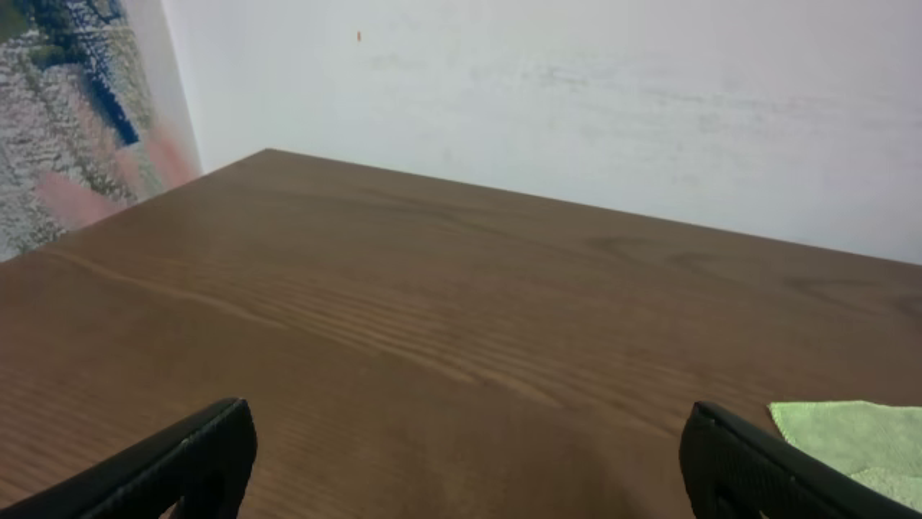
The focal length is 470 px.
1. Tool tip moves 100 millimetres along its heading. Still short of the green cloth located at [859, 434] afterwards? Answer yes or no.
Yes.
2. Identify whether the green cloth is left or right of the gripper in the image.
Right, I think.
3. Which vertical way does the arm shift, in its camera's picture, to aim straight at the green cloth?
Down, in its own frame.
